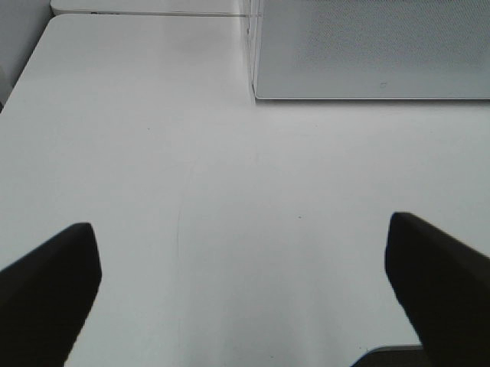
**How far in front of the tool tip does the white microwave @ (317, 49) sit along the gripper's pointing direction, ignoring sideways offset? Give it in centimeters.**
40.0 cm

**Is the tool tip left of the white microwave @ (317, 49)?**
Yes

